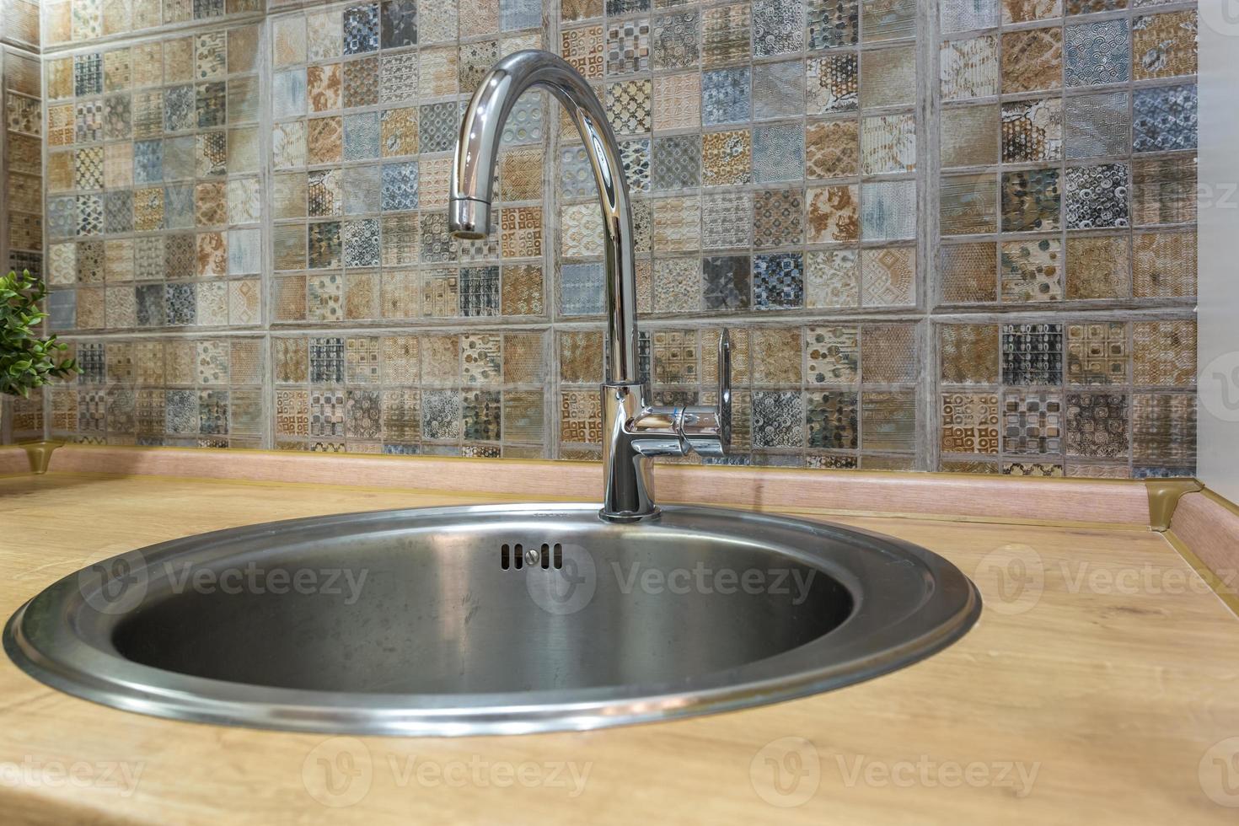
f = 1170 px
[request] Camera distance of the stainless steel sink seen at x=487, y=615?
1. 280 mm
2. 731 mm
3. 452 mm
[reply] 2. 731 mm
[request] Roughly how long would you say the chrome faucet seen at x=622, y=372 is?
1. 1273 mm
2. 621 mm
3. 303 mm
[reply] 3. 303 mm
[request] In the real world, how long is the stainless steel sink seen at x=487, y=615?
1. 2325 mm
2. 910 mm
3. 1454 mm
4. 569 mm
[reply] 4. 569 mm
